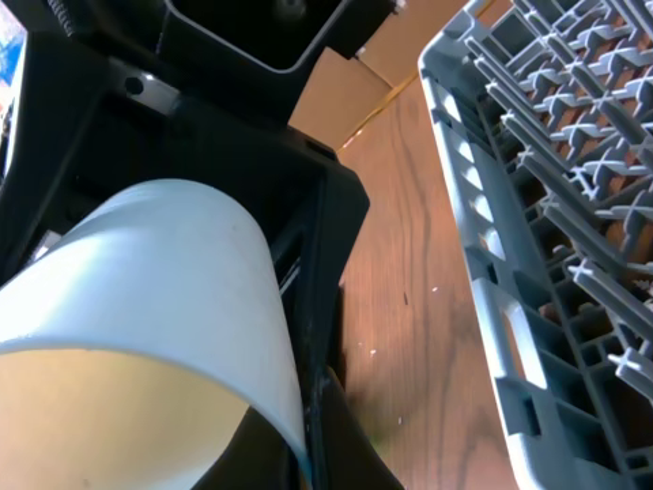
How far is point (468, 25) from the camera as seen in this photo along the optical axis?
498mm

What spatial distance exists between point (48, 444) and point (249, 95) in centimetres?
11.0

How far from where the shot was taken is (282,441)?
0.062 m

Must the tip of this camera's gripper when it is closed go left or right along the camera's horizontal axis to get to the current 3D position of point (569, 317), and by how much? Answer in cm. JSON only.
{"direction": "right", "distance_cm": 17.3}

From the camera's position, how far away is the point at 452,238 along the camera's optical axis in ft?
1.544

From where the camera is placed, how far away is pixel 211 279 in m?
0.081

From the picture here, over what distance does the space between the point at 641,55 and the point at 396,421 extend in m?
0.368

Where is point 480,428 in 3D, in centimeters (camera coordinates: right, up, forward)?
(11.5, -13.8, 33.9)

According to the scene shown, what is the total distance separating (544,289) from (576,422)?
0.100 metres

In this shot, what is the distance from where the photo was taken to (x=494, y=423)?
0.333m

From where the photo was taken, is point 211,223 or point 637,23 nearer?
point 211,223

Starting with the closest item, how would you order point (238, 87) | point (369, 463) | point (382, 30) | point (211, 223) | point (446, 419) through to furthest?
point (369, 463), point (211, 223), point (238, 87), point (446, 419), point (382, 30)

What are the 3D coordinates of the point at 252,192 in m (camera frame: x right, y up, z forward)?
(-0.025, 0.018, 0.150)

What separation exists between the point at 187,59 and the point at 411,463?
0.359 meters

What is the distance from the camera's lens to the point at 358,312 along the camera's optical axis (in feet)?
1.781

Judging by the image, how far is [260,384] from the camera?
64 mm

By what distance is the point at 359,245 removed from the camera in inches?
24.40

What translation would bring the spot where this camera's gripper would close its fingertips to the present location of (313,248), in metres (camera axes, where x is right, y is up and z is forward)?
(0.003, 0.033, 0.035)

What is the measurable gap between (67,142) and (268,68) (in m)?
0.062

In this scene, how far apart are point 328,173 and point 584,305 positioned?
0.774ft

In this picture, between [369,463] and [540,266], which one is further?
[540,266]

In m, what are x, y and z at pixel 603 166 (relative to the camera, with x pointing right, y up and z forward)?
(0.205, 0.058, 0.339)

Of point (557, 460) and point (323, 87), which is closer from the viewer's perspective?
point (557, 460)

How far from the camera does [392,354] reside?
457 millimetres

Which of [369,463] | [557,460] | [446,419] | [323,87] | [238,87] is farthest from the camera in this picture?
[323,87]

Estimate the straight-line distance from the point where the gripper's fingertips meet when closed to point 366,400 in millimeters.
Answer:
381

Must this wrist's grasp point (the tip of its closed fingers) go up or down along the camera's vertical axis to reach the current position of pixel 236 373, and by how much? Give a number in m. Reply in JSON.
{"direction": "up", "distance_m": 0.016}
